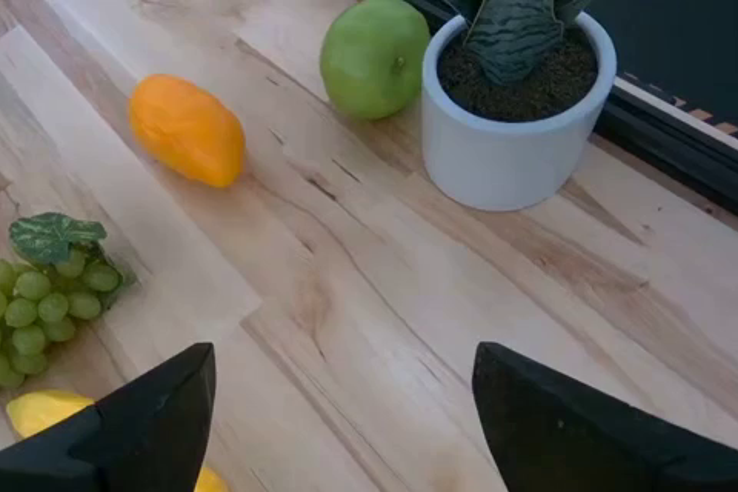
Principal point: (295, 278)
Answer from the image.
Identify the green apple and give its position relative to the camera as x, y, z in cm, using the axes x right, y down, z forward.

(4.5, -14.3, 30.1)

